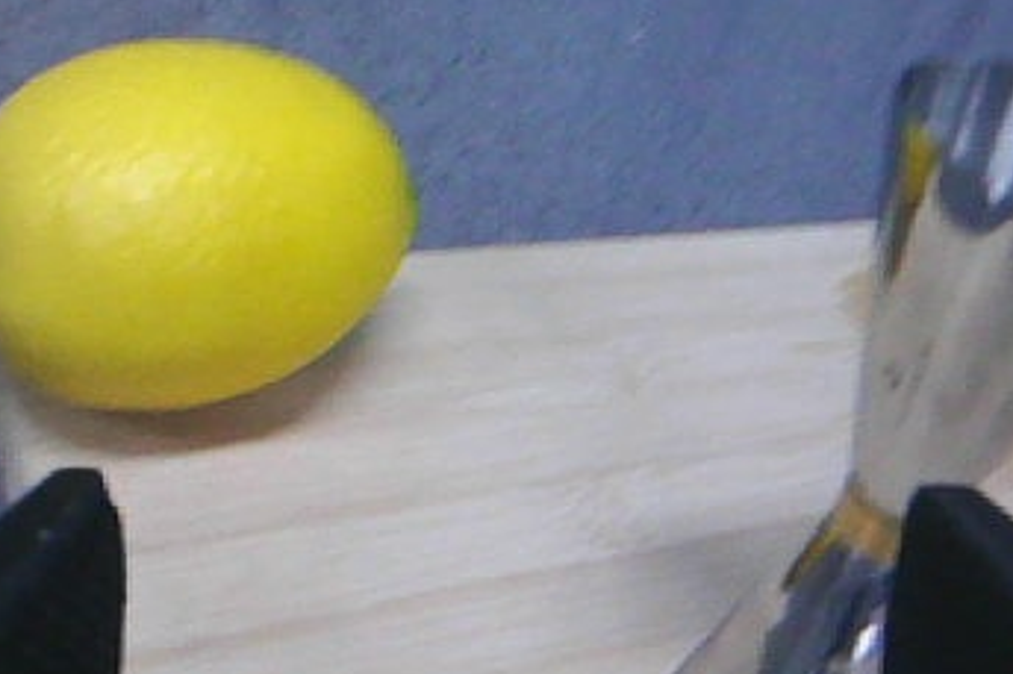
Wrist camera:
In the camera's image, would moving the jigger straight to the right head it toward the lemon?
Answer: No.
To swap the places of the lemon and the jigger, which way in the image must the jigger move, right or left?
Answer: Left.
